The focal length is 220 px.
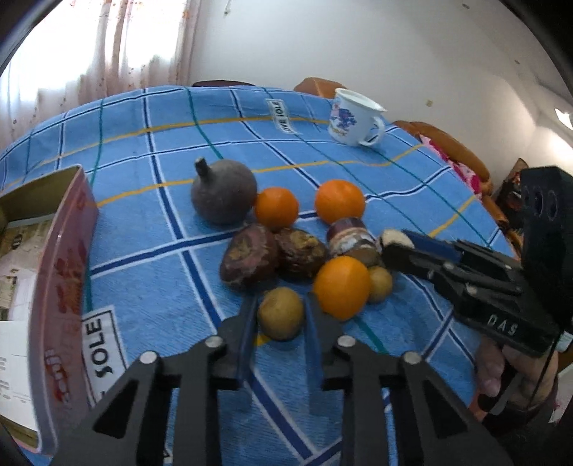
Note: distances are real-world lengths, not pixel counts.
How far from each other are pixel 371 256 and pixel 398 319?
5.2 centimetres

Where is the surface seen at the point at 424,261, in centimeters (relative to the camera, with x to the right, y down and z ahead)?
(9.3, 1.1, 11.9)

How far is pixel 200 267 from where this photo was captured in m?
0.136

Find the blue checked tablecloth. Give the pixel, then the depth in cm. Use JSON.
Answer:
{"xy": [161, 279], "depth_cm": 12.3}

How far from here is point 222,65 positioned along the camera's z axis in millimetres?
1679

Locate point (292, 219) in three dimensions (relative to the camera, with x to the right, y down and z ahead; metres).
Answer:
(0.009, -0.020, 0.167)

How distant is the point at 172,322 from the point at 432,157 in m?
0.487

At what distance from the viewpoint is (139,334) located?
3.78 inches

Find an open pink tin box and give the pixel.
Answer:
(59, 272)

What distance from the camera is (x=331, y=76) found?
1799 mm

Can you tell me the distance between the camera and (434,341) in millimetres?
131

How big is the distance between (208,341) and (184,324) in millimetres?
41

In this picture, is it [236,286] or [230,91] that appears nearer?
[236,286]

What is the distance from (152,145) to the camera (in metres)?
0.231

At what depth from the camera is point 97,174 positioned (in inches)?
6.94

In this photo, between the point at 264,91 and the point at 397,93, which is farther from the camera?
the point at 397,93

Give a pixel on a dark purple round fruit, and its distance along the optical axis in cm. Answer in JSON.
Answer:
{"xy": [222, 196], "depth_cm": 14.0}

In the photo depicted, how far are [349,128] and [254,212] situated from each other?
1.007ft

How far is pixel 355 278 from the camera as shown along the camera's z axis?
0.383 feet

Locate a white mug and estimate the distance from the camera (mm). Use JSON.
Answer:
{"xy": [352, 120], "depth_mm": 334}

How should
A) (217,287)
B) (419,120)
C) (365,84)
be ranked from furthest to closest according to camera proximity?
(419,120) → (365,84) → (217,287)
